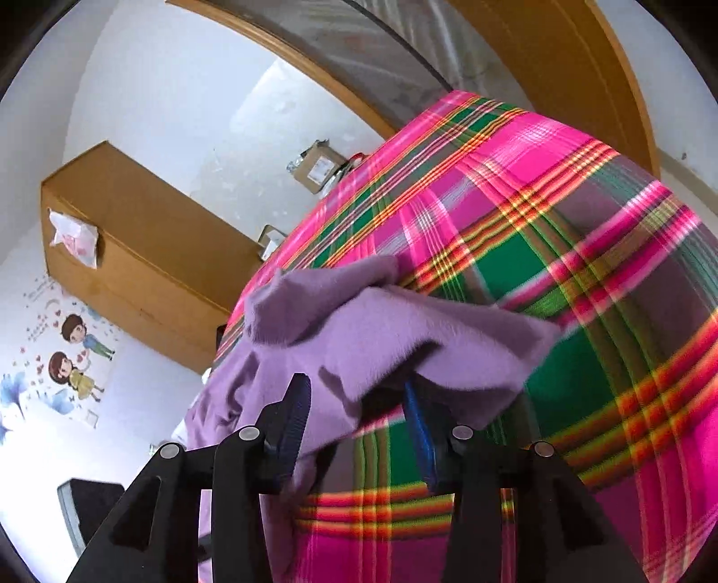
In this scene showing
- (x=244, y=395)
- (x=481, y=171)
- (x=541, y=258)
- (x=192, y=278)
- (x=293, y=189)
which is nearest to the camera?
(x=541, y=258)

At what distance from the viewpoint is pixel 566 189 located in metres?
0.120

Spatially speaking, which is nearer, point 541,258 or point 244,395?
point 541,258

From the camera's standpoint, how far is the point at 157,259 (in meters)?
1.022

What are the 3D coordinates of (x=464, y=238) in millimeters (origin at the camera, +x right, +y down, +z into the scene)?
(72, -47, 173)

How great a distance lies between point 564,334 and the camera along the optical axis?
0.095 metres

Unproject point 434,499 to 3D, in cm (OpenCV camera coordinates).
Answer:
(3.5, 8.7, 10.1)

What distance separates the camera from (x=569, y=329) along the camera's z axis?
0.094 meters

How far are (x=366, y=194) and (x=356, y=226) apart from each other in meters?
0.077

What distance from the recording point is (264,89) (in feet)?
3.025

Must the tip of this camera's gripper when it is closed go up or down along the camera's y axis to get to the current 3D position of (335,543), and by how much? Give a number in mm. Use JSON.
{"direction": "down", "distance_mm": 102}

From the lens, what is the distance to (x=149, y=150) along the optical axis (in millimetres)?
1061

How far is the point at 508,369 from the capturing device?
0.316 feet

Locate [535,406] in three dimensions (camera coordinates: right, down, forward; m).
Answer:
(0.072, 0.040, 0.091)

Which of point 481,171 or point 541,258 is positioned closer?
point 541,258

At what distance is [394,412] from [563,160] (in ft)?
0.654

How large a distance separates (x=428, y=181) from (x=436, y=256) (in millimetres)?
112

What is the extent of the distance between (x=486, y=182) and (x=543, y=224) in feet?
0.243

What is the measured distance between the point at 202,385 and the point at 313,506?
1.896 m

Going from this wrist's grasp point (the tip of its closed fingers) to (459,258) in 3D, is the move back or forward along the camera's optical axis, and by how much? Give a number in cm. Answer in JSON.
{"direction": "forward", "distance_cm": 3.9}

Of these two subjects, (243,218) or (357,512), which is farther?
(243,218)

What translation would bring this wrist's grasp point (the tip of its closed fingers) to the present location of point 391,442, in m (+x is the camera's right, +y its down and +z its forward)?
(0.017, 0.036, 0.008)

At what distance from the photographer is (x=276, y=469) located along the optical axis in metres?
0.066

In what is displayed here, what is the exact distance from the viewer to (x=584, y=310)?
0.091m

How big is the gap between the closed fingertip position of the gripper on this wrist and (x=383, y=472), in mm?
53

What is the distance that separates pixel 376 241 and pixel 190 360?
1.740m

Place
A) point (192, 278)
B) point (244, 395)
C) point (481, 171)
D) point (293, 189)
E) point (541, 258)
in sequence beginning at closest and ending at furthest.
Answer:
point (541, 258) → point (481, 171) → point (244, 395) → point (192, 278) → point (293, 189)
